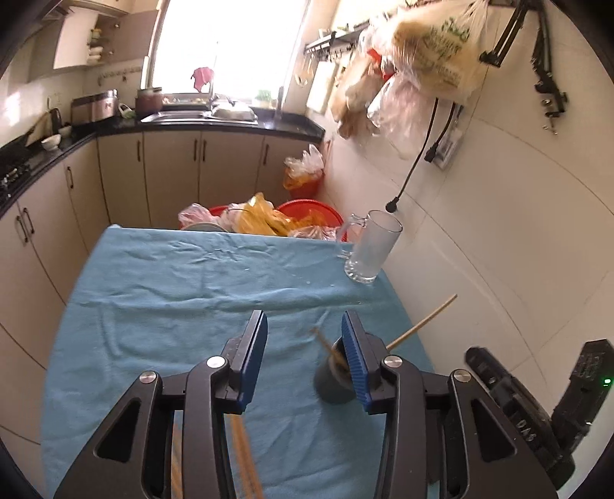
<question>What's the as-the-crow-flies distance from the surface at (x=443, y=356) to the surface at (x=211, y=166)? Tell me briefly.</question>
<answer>It's about 142.7 cm.</answer>
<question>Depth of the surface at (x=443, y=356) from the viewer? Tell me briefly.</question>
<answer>48.5 cm or so.</answer>
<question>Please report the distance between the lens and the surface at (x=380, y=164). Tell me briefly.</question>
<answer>Estimated at 77.5 cm.</answer>
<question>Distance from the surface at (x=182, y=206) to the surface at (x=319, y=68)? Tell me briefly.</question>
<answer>They're about 131.7 cm apart.</answer>
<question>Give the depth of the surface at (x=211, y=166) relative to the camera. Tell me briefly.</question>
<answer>Estimated at 125.6 cm.</answer>
